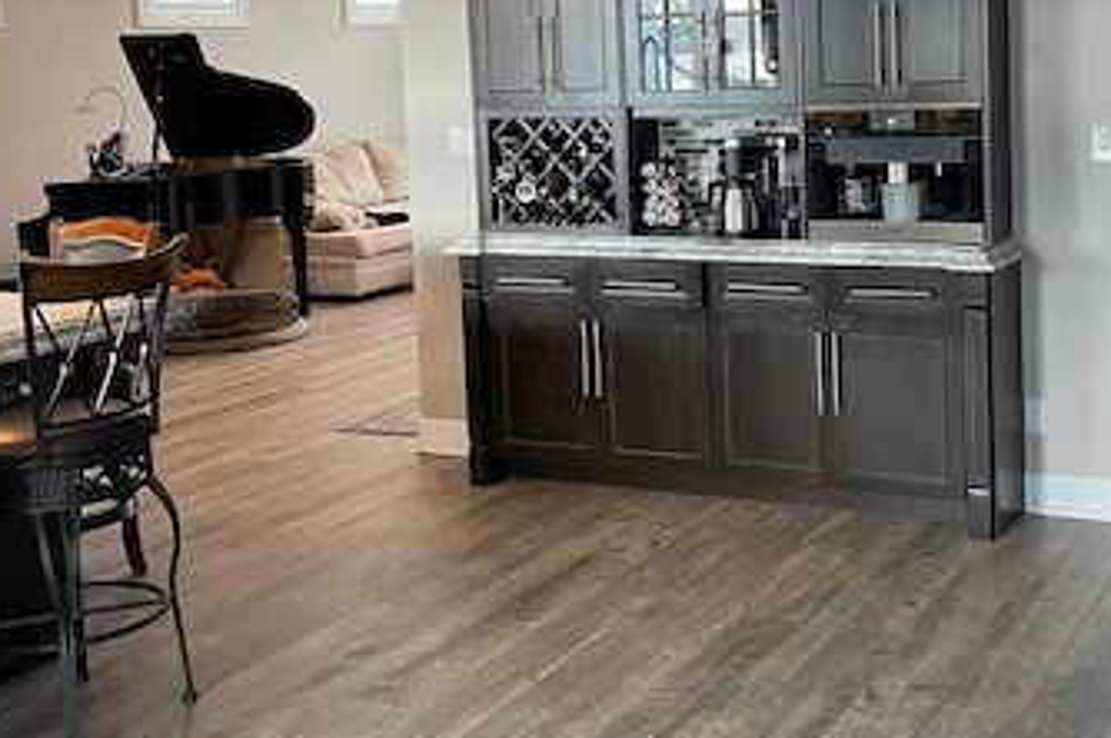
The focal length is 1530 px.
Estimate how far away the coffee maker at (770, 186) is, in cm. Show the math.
Endpoints: (769, 132), (772, 240)
Actual span ≈ 37.6 cm
Apparent span = √((772 - 769)² + (240 - 132)²) = 108 px
Distance = focal length · actual span / apparent span = 1530 · 37.6 / 108 = 532.7 cm
